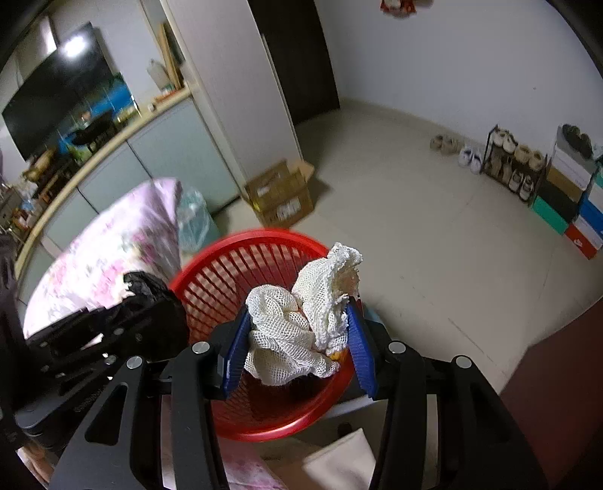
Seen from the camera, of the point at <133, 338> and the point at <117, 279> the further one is the point at <117, 279>.
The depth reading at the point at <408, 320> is 0.75 metres.
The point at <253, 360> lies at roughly 0.10 metres from the camera.
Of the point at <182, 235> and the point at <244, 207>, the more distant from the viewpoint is the point at <244, 207>.
